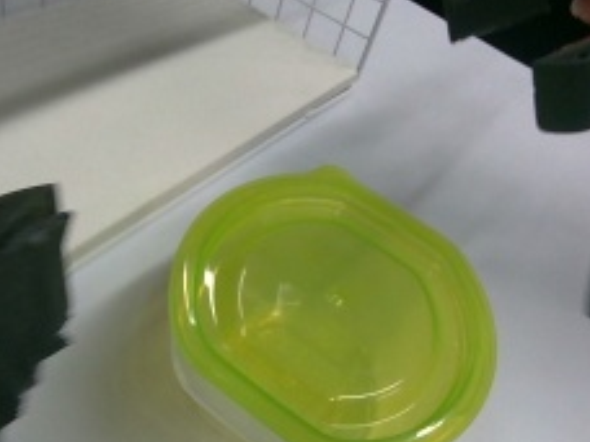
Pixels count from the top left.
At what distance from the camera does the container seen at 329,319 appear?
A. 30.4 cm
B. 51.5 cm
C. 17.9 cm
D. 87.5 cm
C
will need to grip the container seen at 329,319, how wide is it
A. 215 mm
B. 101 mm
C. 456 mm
B
